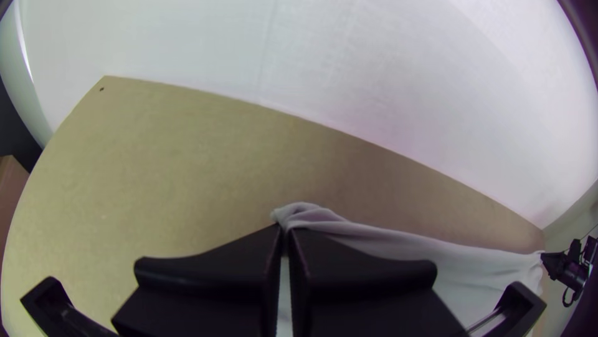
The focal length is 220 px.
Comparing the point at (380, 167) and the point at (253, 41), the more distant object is the point at (380, 167).
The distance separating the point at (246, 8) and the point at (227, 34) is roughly 3 cm.
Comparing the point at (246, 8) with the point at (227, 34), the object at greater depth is the point at (227, 34).
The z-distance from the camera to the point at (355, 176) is 18 cm.
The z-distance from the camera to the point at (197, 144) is 16 cm.
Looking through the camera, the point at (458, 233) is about 18 cm away.
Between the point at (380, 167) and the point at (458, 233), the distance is 13 cm.
